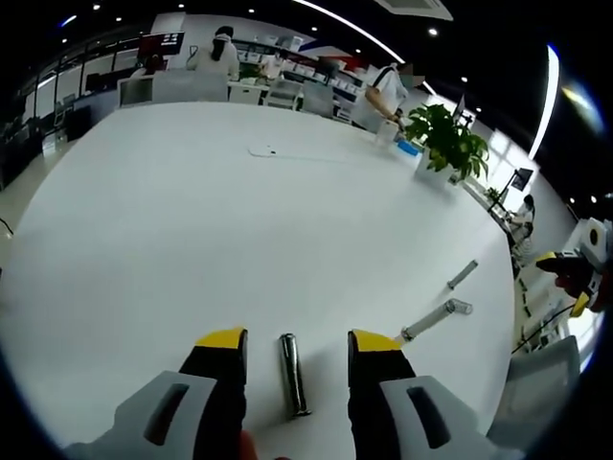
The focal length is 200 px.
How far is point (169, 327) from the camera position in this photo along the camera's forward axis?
10.9cm

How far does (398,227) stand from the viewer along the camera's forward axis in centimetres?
30.8

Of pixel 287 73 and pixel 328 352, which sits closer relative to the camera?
pixel 328 352

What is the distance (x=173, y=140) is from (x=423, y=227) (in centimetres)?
52.2

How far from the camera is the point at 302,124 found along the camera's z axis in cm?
66.3

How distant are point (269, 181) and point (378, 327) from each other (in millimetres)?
233

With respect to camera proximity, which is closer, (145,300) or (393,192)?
(145,300)

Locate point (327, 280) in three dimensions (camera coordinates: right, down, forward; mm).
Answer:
(24, 39, 186)

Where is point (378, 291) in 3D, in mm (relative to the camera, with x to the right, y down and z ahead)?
(80, 55, 194)

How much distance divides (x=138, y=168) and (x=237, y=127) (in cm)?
29.1

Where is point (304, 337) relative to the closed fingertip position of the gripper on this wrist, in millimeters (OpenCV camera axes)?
(-2, 15, 23)

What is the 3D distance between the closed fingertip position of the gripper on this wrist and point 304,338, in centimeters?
2.8

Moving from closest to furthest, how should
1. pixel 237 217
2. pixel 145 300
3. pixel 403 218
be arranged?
pixel 145 300
pixel 237 217
pixel 403 218

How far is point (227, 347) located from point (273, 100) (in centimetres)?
297.3

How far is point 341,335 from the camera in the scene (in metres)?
0.15

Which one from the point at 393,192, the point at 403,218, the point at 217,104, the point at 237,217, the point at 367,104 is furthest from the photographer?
the point at 367,104

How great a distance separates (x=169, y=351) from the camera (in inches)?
3.86

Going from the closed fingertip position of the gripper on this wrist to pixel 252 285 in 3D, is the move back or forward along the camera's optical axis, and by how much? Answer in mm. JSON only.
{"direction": "forward", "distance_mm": 43}

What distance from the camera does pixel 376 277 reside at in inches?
8.22

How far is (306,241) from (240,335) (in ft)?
0.45

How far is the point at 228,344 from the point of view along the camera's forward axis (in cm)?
8.3

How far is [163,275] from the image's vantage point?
13.5 cm

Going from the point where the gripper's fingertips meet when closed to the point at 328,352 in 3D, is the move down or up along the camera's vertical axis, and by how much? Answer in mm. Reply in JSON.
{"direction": "down", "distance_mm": 27}

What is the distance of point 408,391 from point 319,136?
0.66 metres

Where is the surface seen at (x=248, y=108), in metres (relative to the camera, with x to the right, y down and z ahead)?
(-0.210, -0.515, 0.666)

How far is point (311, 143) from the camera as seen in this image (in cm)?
49.4

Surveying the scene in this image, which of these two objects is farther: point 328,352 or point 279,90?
point 279,90
